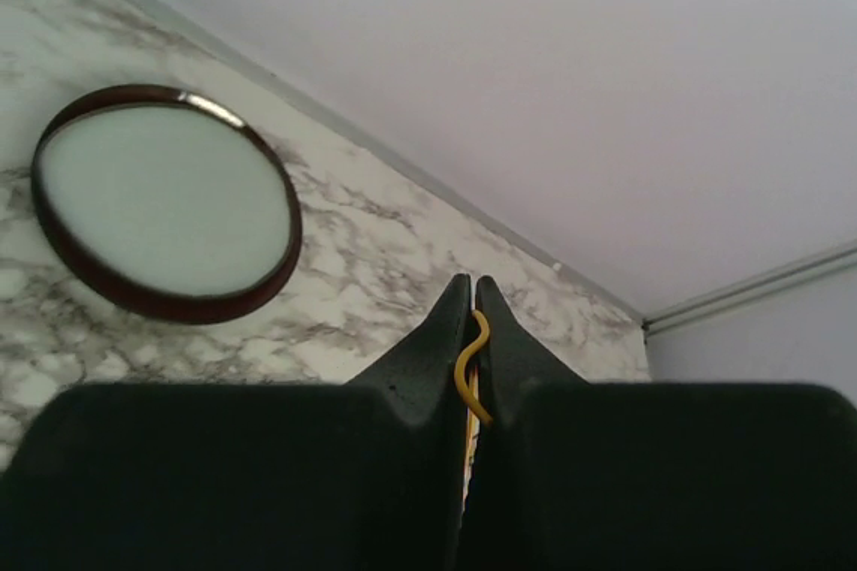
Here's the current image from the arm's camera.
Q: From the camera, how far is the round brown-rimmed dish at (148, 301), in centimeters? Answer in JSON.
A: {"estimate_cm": 40.2}
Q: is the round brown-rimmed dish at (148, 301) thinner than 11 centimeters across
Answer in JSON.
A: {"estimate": false}
